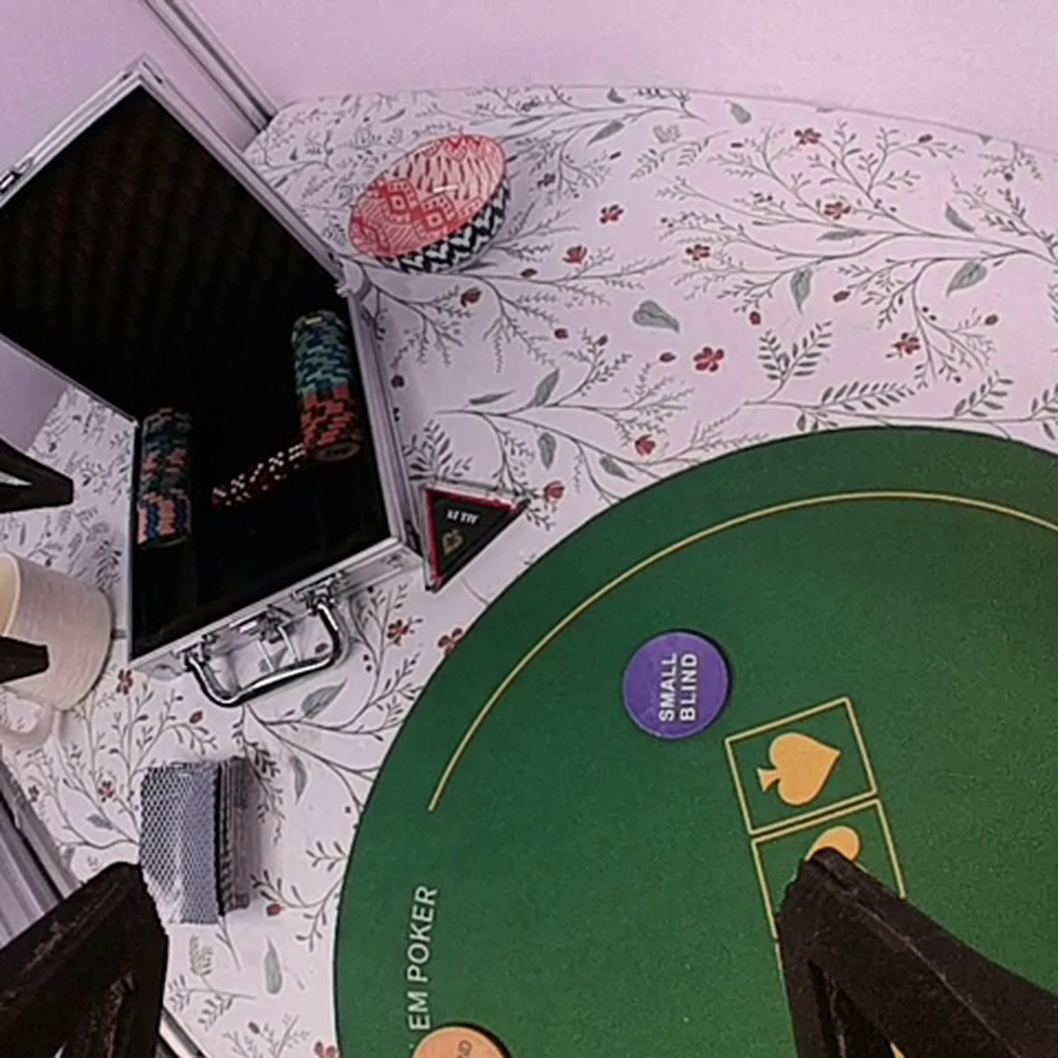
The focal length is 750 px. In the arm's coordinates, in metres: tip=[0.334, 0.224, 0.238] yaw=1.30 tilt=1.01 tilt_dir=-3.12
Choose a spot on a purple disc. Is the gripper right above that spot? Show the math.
Purple disc: pixel (675, 673)
Spot straight below the gripper: (707, 889)
Offset right in the image ~ -0.003 m
Offset up in the image ~ 0.094 m
Image right, in the arm's axes = (cos(yaw), sin(yaw)) = (cos(1.30), sin(1.30)) = (0.267, 0.964)
Image up, in the arm's axes = (-sin(yaw), cos(yaw)) = (-0.964, 0.267)
Move = offset right * image right + offset up * image up = -0.003 * (0.267, 0.964) + 0.094 * (-0.964, 0.267) = (-0.091, 0.022) m
Target = tip + move = (0.334, 0.224) + (-0.091, 0.022) = (0.243, 0.246) m
Distance to move = sqrt((-0.091)**2 + 0.022**2) = 0.094 m
Lined up (within 0.02 m)? 0.094 >= 0.02, so no
